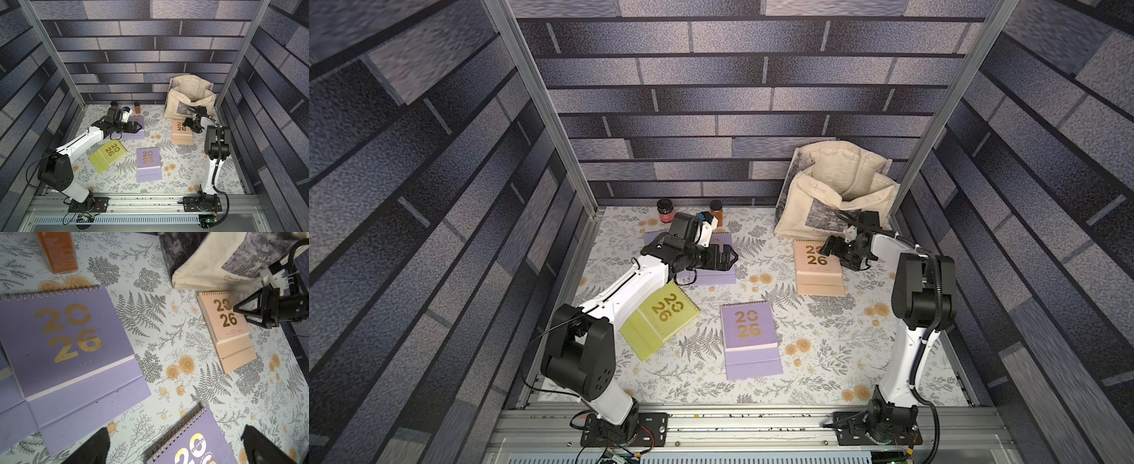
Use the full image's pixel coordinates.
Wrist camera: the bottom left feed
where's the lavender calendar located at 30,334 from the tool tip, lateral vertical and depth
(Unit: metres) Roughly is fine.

Should be 0.20 meters left, 0.02 meters up and 0.12 meters forward.

